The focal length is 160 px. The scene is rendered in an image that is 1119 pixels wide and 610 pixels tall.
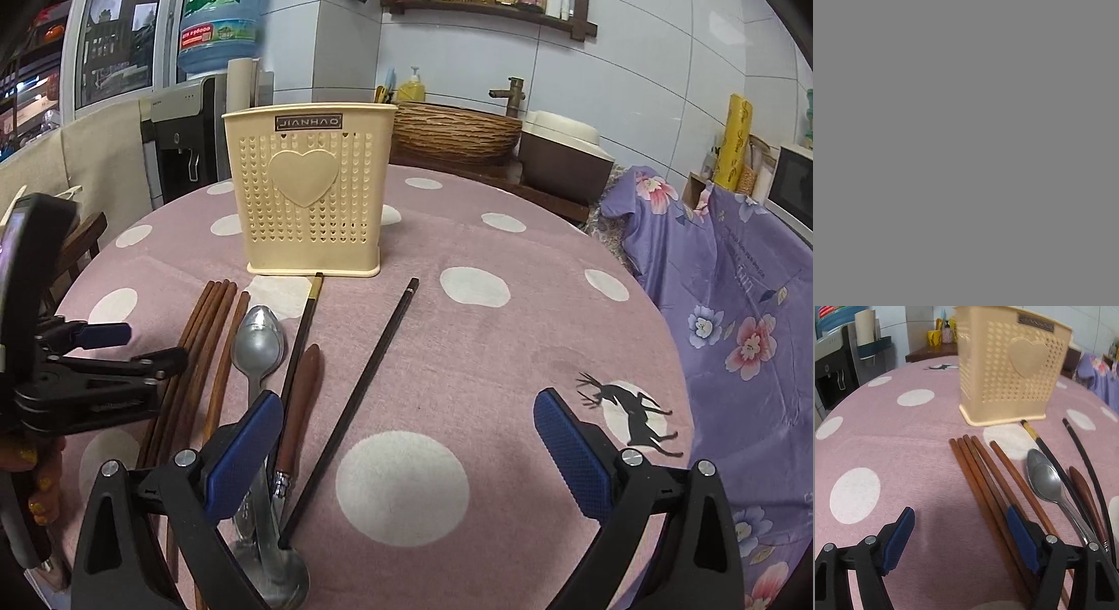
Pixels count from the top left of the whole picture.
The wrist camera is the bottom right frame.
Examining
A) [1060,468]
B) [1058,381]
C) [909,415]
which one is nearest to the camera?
[1060,468]

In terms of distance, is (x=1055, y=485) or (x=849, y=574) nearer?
(x=849, y=574)

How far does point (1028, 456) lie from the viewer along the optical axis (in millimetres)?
149

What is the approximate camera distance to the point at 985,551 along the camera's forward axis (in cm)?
10.6

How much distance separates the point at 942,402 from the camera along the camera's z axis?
0.820 ft

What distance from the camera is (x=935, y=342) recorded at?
771mm

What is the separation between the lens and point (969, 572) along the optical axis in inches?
3.71

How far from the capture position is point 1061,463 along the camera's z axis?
0.553 ft

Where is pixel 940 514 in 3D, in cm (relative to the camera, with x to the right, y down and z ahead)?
(-2.2, 4.7, 12.6)

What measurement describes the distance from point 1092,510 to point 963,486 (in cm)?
13.8

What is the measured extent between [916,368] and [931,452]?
363 mm

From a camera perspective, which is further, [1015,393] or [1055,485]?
[1015,393]

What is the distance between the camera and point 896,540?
73 millimetres

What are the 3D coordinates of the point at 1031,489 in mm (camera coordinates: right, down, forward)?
(63, 30, 143)

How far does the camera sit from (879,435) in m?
0.194

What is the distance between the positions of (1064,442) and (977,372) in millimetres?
149

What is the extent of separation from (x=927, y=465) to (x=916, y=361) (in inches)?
26.86
